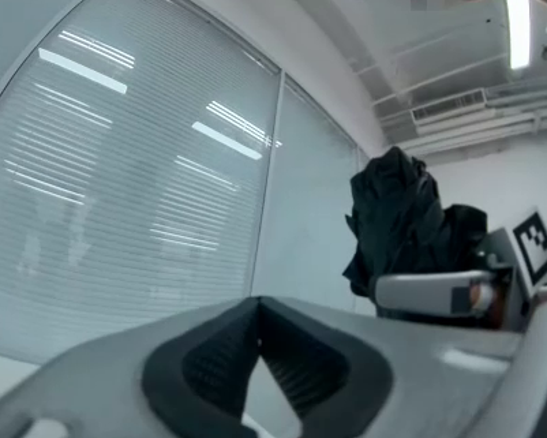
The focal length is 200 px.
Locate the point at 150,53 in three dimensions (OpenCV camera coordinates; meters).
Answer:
(-0.602, -0.834, 0.732)

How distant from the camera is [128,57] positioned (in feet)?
2.161

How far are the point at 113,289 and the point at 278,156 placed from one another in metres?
1.196

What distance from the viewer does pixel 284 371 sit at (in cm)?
8.8

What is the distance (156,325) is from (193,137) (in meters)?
1.015

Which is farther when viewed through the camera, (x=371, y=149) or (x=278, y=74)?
(x=371, y=149)

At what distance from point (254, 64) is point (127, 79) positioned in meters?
0.913

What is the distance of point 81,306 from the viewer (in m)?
0.565

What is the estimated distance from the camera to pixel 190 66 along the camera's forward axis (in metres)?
0.892

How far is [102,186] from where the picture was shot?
2.086 ft

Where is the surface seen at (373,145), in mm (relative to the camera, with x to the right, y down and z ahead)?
(1446, -1021, 2737)

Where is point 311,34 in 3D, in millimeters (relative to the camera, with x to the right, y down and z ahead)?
(519, -2128, 1878)

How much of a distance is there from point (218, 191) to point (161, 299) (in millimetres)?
583

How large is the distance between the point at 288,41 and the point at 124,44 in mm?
1510

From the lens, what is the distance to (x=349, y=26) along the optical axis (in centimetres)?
191.0

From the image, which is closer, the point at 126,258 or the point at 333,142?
the point at 126,258

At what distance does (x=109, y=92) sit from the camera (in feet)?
2.040

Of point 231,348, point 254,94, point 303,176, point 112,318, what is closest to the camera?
point 231,348

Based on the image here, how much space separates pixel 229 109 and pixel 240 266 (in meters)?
0.900

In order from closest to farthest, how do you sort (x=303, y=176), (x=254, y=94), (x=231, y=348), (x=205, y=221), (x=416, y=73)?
1. (x=231, y=348)
2. (x=205, y=221)
3. (x=254, y=94)
4. (x=303, y=176)
5. (x=416, y=73)

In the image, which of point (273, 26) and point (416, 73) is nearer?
point (273, 26)

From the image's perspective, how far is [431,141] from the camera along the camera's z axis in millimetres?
2615

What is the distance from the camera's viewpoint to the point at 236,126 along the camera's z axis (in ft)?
3.626
